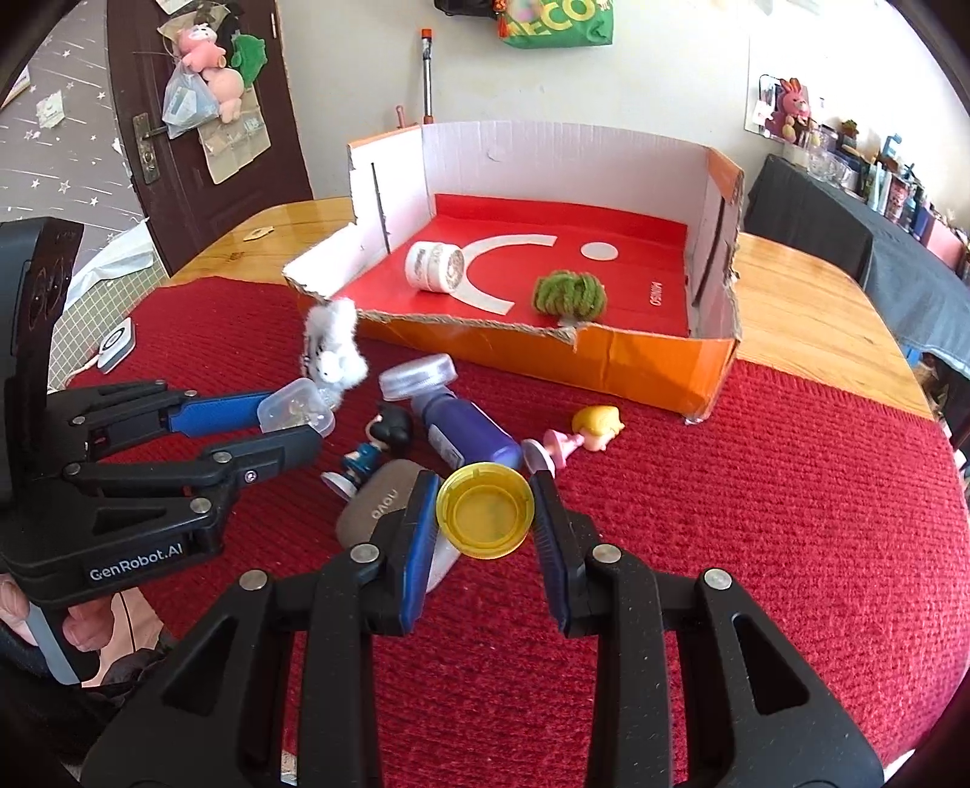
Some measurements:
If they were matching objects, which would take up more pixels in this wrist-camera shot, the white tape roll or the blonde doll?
the blonde doll
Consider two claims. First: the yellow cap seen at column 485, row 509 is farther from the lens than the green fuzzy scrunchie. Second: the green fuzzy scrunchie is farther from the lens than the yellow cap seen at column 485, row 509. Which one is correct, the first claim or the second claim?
the second claim
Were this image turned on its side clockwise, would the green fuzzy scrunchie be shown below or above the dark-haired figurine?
below
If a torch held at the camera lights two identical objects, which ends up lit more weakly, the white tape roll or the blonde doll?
the white tape roll
